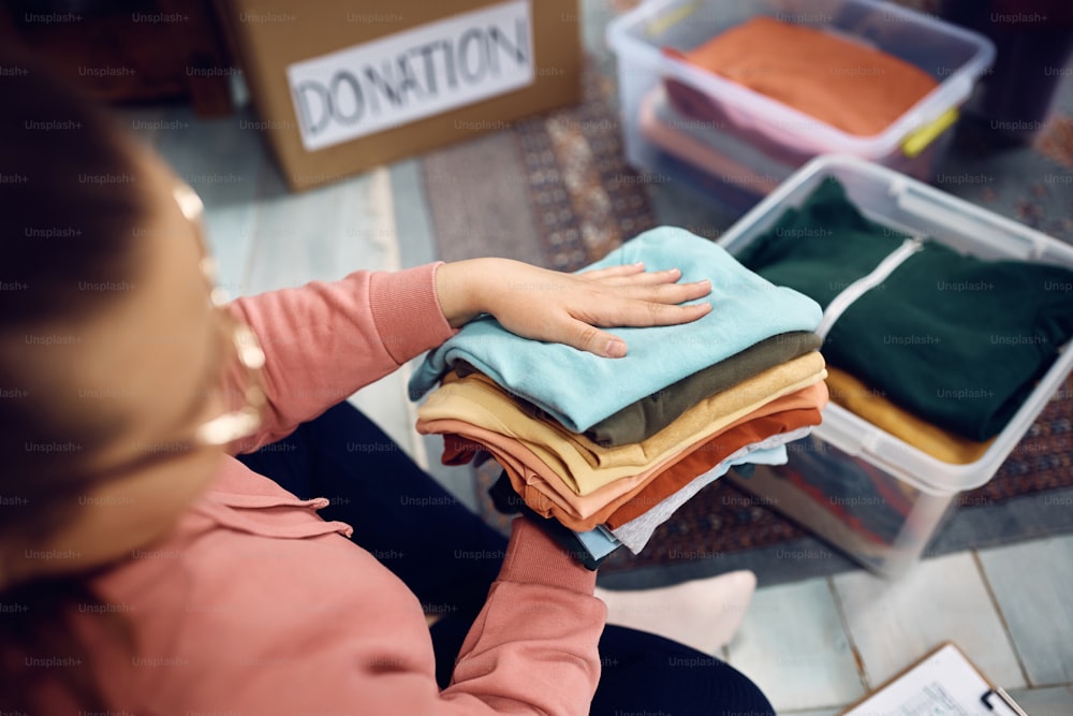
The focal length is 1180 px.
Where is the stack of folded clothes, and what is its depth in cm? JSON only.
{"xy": [633, 402], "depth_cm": 77.7}
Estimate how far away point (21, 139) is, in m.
0.528
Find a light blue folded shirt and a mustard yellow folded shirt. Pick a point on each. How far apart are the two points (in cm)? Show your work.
Light blue folded shirt: pixel (648, 346), depth ≈ 79.9 cm
Mustard yellow folded shirt: pixel (585, 451), depth ≈ 78.2 cm
Offset in the image plane ≈ 8.2 cm
Depth offset = 79.9 − 78.2 = 1.7 cm
Distance = √(offset in the image plane² + depth offset²) = √(8.2² + 1.7²) = 8.4 cm
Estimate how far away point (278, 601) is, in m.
0.657
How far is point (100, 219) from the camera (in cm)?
54.2
